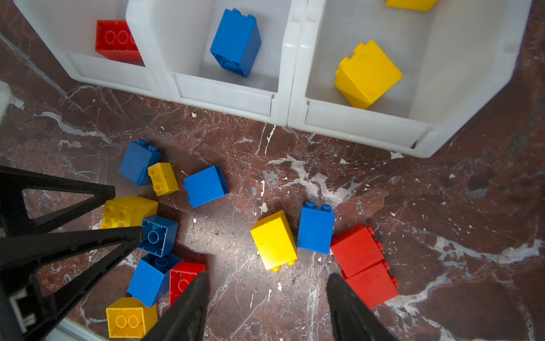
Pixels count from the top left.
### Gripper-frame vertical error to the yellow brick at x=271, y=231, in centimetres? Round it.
down: 4

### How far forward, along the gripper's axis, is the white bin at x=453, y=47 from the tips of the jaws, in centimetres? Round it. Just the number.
10

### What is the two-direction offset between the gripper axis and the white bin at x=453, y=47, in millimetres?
right: 137, up: 101

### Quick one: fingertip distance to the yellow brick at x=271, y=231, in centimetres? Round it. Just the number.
8

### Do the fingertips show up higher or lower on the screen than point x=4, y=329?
higher

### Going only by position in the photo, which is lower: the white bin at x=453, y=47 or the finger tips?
the finger tips

